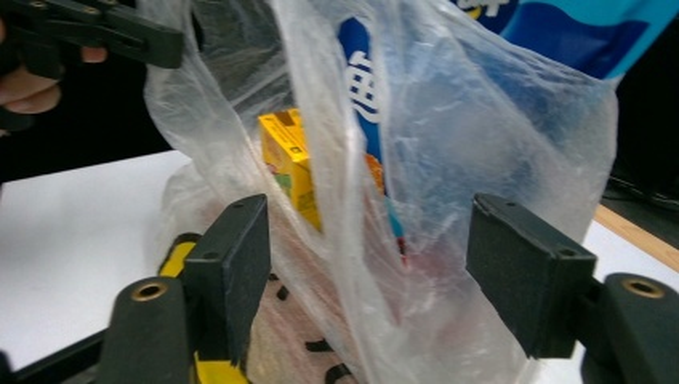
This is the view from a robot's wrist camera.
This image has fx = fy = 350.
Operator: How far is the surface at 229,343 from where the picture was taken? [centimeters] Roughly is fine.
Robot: 7 centimeters
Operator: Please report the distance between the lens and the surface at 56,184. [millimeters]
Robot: 344 millimeters
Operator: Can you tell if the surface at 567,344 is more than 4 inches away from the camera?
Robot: nope
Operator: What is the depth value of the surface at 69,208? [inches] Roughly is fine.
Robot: 13 inches
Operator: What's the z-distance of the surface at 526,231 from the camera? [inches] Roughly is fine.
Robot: 3 inches
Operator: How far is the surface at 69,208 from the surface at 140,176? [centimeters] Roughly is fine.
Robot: 7 centimeters
